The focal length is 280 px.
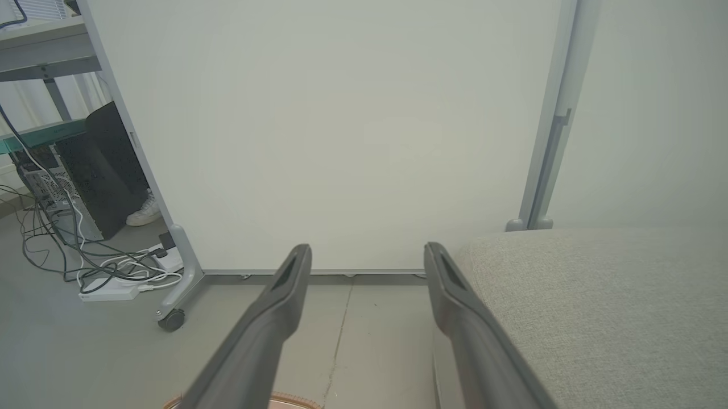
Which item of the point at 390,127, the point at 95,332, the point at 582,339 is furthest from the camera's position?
the point at 95,332

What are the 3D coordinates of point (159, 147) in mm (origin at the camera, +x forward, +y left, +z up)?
(690, 502, 142)

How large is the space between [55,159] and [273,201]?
1043 millimetres

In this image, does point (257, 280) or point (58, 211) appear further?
point (58, 211)

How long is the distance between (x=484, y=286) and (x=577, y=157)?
48.9 centimetres

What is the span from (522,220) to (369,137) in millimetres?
446

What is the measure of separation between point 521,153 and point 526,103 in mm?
112

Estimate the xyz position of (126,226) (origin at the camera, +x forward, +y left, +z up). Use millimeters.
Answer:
(1369, 1165, -109)

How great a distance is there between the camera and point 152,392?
23.31 inches

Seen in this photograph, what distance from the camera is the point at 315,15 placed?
54.4cm

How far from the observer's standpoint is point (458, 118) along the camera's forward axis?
0.62m

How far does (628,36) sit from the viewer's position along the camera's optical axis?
51.7cm

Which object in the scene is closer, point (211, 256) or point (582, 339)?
point (582, 339)

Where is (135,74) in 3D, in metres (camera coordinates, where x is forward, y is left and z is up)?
(0.615, 0.509, 0.293)

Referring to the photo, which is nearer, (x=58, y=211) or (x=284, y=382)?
(x=284, y=382)

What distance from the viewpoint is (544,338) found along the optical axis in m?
0.27

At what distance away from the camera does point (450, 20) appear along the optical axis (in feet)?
1.75

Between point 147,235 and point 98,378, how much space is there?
0.78 m

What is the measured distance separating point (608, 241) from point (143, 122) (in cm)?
95.3

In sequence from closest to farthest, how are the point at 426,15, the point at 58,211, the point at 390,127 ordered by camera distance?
the point at 426,15 < the point at 390,127 < the point at 58,211

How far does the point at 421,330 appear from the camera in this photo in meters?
0.69

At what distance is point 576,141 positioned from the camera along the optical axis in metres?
0.62

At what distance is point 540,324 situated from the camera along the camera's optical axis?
28.2 cm
